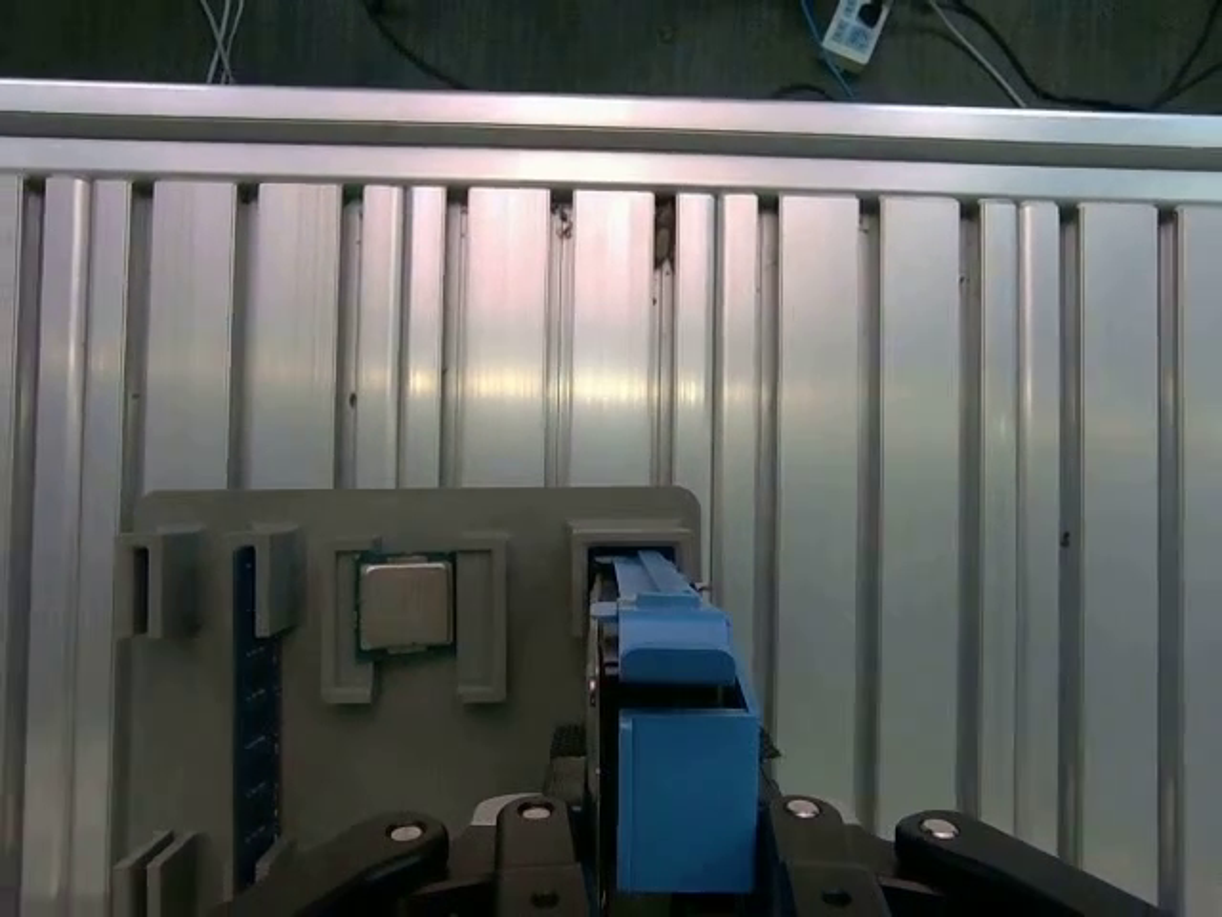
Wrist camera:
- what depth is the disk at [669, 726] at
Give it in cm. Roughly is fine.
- About 12cm.
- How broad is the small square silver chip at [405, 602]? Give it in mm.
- About 32mm.
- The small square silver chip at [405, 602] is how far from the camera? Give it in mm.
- About 268mm.
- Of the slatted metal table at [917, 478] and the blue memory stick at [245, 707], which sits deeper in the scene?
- The slatted metal table.
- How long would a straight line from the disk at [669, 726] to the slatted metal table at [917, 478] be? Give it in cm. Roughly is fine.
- About 21cm.
